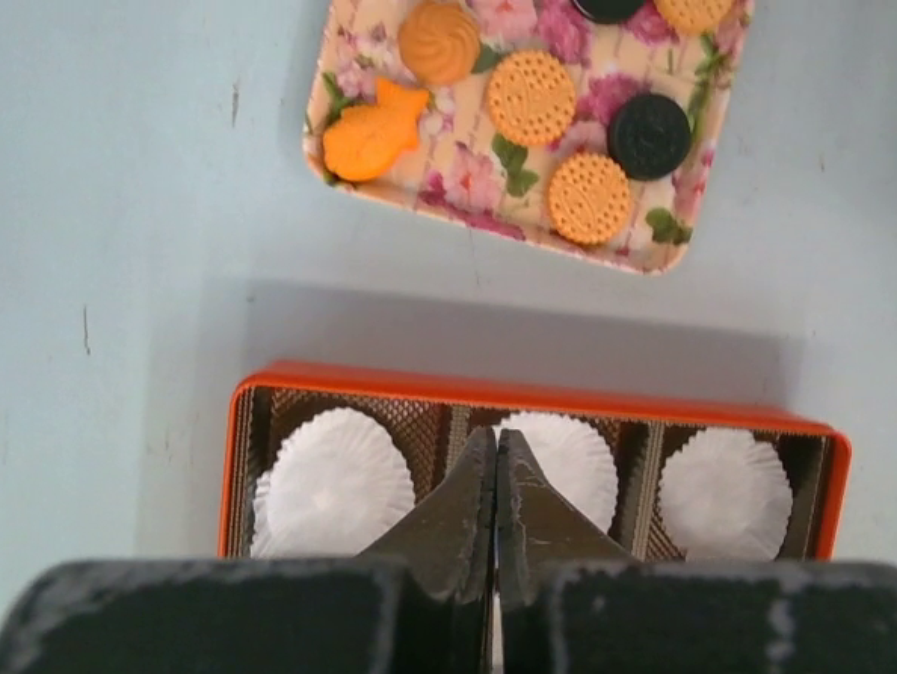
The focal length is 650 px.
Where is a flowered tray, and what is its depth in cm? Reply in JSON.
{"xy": [467, 180], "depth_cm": 35.1}
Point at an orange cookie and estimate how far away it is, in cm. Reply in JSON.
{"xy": [530, 97], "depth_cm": 33.9}
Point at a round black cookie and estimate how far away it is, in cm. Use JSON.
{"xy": [650, 132], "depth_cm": 35.0}
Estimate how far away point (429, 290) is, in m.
0.36
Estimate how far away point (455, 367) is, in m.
0.36
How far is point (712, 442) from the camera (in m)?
0.38
